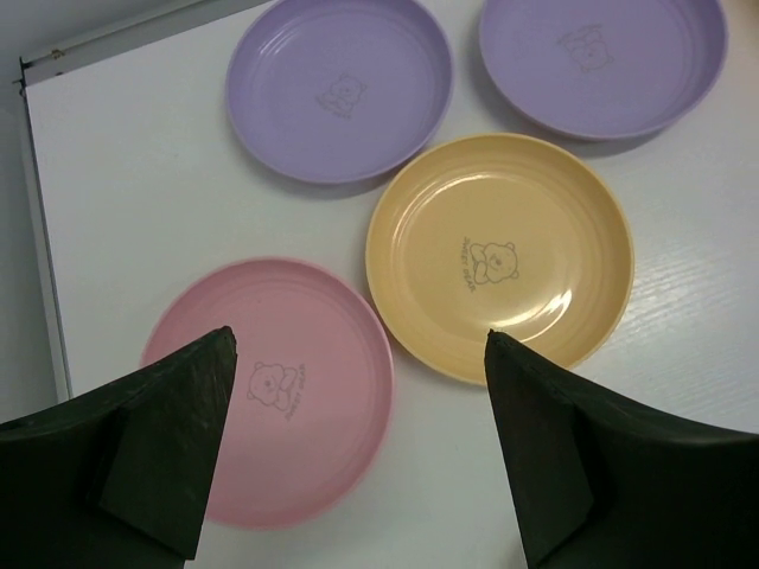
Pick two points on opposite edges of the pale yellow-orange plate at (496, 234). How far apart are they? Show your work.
True size ≈ 19.8 cm
Opposite edges: (369, 280), (629, 231)
Size in the image = √((629 − 369)² + (280 − 231)²) = 265 px
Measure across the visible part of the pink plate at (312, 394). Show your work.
True size ≈ 19.6 cm
Opposite edges: (229, 267), (330, 507)
Size in the image = √((330 − 229)² + (507 − 267)²) = 260 px
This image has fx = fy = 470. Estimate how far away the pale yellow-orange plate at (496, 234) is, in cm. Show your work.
Distance = focal length × true size / size in the image = 470 × 19.8 / 265 = 35.1 cm
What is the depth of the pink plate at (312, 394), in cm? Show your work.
Distance = focal length × true size / size in the image = 470 × 19.6 / 260 = 35.4 cm
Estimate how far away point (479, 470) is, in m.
0.340
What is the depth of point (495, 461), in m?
0.340
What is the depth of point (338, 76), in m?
0.420
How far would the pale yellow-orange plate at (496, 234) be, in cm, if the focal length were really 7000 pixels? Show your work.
Distance = focal length × true size / size in the image = 7000 × 19.8 / 265 = 523.0 cm
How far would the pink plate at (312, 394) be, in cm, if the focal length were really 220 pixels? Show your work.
Distance = focal length × true size / size in the image = 220 × 19.6 / 260 = 16.6 cm
